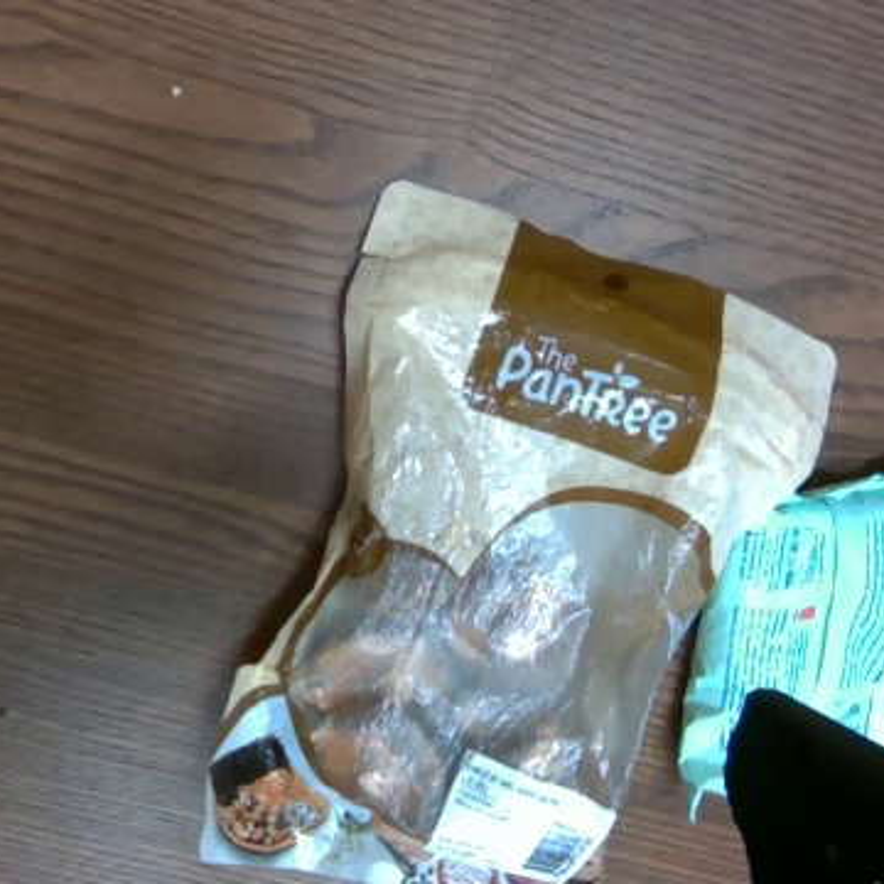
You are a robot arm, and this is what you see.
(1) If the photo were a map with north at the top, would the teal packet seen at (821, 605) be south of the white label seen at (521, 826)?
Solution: No.
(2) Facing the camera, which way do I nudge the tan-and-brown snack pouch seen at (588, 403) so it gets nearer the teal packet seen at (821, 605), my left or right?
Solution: Left.
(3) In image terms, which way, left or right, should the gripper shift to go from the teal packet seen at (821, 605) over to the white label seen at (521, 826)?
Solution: Left.
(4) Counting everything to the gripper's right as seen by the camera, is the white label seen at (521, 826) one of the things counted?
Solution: Yes.
